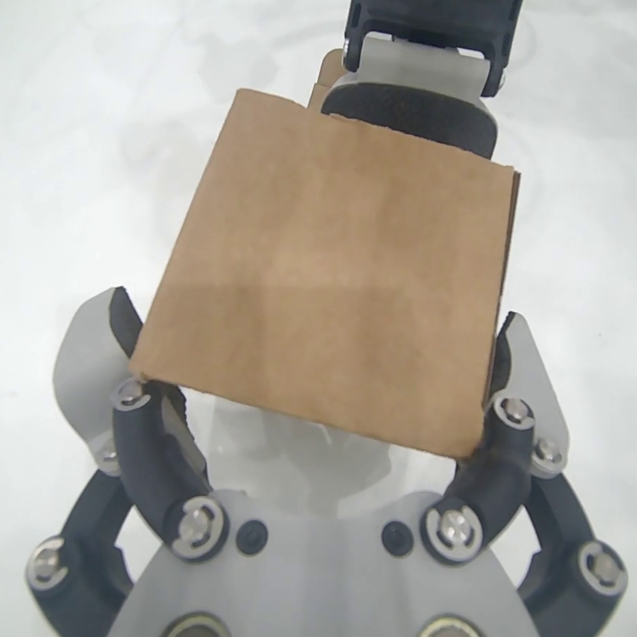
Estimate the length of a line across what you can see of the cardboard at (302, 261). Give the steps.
True size: about 8.1 cm
Edge pixels: (181, 229), (497, 313)
Size in pixels = sqrt((497 - 181)^2 + (313 - 229)^2) = 327 px
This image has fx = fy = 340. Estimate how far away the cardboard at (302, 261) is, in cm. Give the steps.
Distance from the camera = focal length * true size / size in pixels = 340 * 8.1 / 327 = 8.4 cm
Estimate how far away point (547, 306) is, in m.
0.170
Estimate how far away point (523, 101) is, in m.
0.203
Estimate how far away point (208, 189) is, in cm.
8.4
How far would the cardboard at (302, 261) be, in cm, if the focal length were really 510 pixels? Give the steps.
Distance from the camera = focal length * true size / size in pixels = 510 * 8.1 / 327 = 12.6 cm
